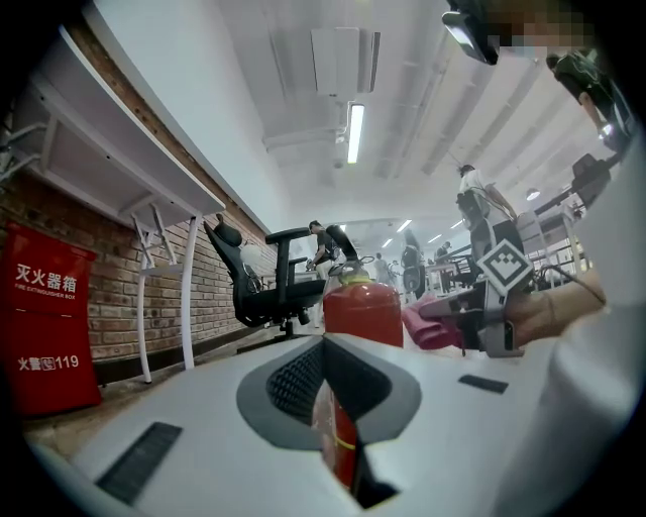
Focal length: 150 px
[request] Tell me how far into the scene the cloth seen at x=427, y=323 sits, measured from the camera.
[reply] 21.4 centimeters.
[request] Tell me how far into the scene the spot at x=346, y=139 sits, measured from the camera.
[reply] 223.2 centimeters.
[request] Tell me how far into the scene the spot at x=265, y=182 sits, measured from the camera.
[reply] 213.1 centimeters.
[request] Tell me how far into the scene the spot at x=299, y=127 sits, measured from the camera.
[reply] 210.6 centimeters.
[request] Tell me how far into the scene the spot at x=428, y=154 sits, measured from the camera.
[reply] 280.6 centimeters.
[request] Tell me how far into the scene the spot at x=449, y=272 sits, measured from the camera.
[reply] 268.7 centimeters.
